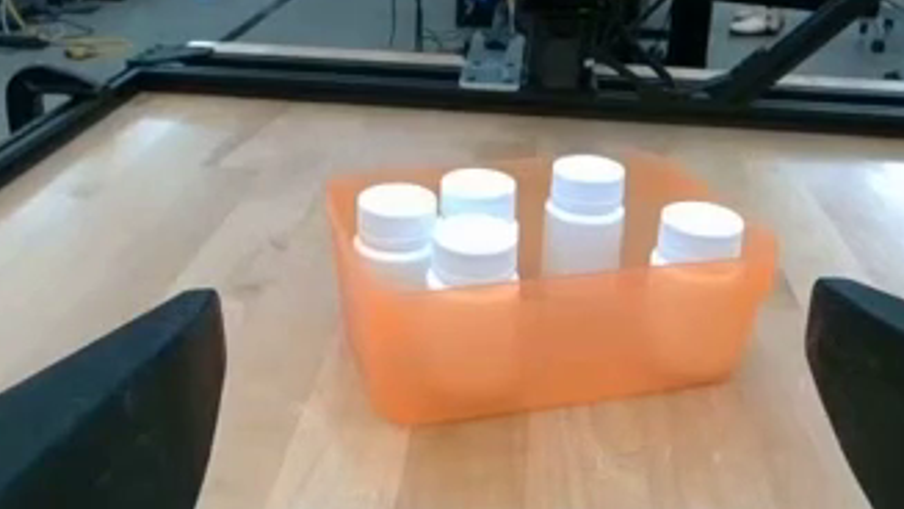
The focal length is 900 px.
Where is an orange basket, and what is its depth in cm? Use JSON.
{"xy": [576, 338], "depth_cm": 36.7}
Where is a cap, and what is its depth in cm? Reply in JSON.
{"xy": [399, 206], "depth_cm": 39.6}
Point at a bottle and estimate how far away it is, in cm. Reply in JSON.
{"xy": [581, 211], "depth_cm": 43.6}
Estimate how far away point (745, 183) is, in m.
0.621
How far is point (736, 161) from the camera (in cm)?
66.0
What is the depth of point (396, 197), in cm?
40.1
